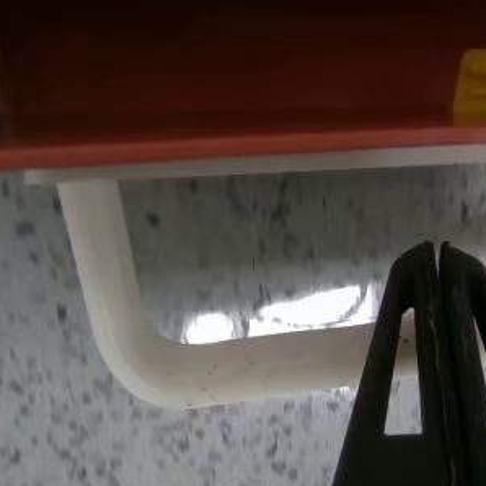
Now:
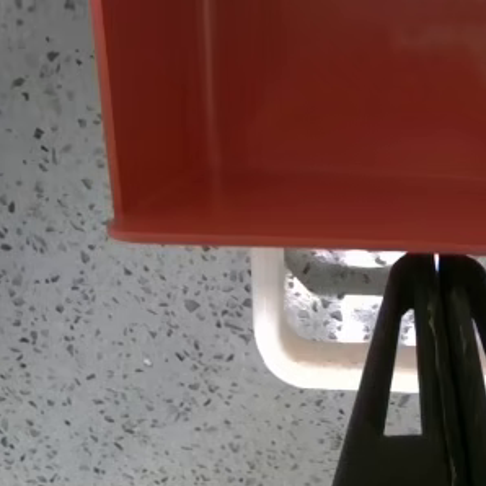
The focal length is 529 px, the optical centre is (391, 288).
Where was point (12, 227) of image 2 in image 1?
out of view
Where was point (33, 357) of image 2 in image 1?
out of view
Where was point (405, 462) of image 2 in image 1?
on the gripper
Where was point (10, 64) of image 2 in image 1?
out of view
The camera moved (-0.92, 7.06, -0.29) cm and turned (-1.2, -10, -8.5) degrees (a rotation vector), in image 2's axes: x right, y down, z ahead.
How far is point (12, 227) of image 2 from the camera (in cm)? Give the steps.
In image 1: out of view, so can't triangulate
Depth ≈ 16.6 cm
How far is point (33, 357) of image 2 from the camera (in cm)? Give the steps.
In image 1: out of view, so can't triangulate
Depth ≈ 18.4 cm
